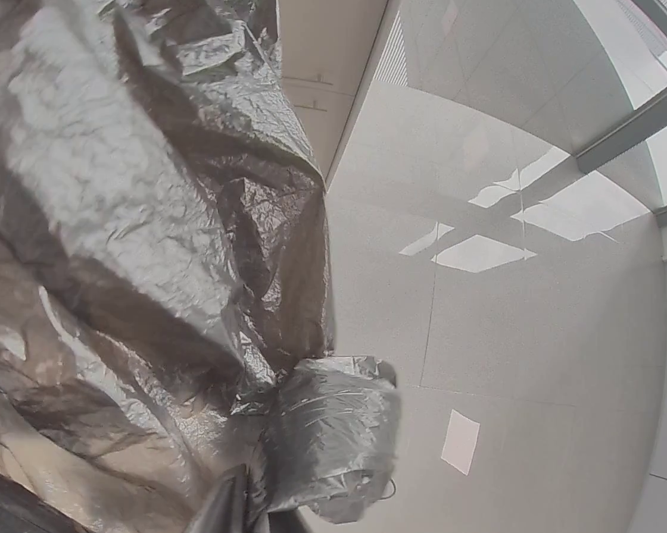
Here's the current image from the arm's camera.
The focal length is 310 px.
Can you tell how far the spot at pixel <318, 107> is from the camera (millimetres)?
683 millimetres

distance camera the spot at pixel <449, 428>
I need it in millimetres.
891 millimetres

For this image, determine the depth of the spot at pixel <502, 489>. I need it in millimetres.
877 millimetres

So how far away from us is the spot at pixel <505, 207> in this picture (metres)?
1.158 metres

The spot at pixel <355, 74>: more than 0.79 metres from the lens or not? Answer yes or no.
no

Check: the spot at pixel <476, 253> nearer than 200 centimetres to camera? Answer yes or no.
yes

